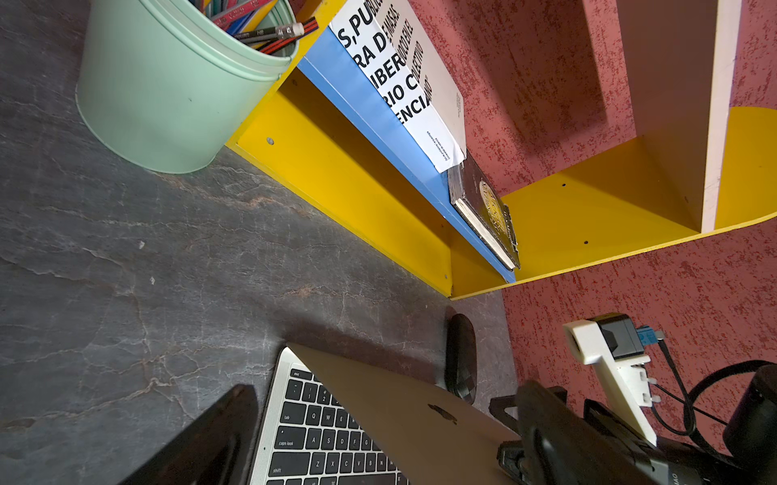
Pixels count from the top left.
Own-frame vertical end effector shift toward the laptop lid	down
the laptop lid approach depth from the fingertips (cm)	7
the laptop lid horizontal side vs hand	right
